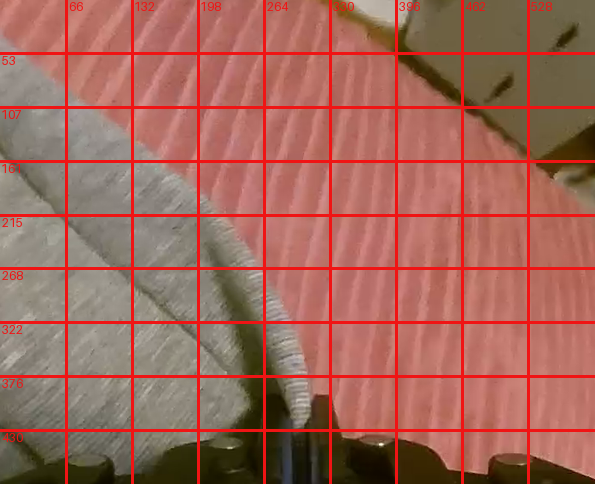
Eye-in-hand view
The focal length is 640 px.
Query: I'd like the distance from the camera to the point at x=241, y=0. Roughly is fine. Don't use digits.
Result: Eleven inches
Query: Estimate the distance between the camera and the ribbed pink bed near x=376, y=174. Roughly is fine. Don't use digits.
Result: Eleven inches
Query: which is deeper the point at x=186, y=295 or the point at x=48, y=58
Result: The point at x=48, y=58
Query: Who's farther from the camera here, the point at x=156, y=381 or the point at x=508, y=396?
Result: The point at x=508, y=396
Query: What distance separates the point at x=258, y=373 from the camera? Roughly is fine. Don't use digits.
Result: Five inches
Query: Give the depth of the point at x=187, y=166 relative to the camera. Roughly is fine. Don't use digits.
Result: Nine inches
